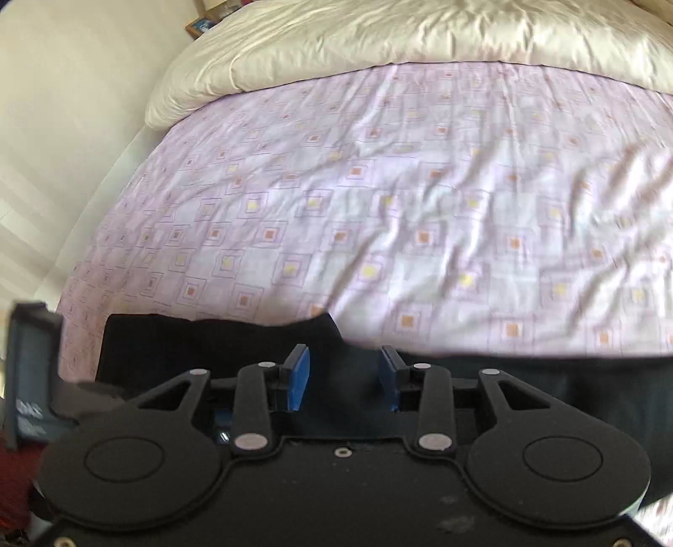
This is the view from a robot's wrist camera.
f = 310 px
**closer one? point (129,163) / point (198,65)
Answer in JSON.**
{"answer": "point (198,65)"}

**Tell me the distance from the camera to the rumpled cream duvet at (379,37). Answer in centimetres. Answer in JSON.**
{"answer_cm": 42.0}

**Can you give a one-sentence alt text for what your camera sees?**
A black gripper with blue-tipped fingers faces a bed with a patterned sheet, a dark cloth and a folded-back cream duvet.

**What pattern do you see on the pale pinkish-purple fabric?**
Small squares with orange and yellow centres

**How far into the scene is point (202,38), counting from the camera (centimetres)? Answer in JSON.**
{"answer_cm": 65.7}

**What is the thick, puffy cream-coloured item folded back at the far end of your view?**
A duvet

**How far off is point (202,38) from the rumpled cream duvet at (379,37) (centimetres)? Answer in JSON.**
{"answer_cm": 61.6}

